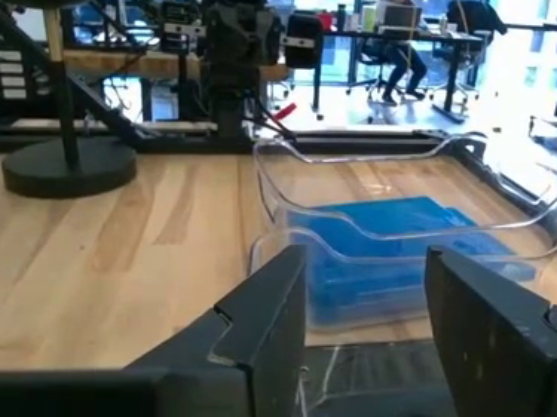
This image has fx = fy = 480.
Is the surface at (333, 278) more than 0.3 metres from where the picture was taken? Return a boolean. True
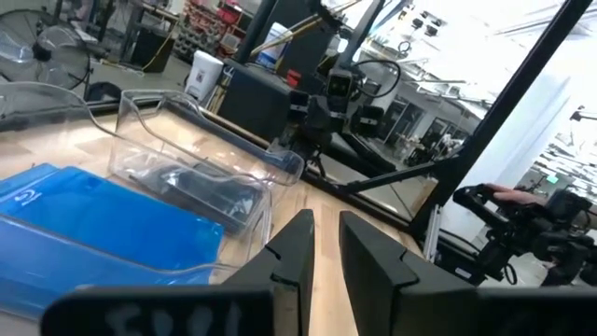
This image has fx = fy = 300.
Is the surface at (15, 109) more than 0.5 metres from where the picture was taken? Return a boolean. False
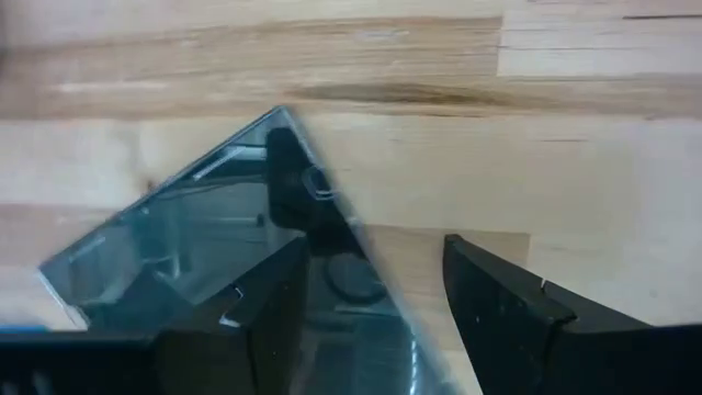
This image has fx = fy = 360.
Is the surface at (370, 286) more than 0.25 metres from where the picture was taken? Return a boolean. False
